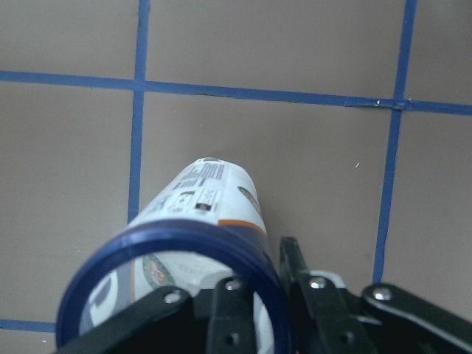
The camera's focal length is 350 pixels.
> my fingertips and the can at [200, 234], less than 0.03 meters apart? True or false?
false
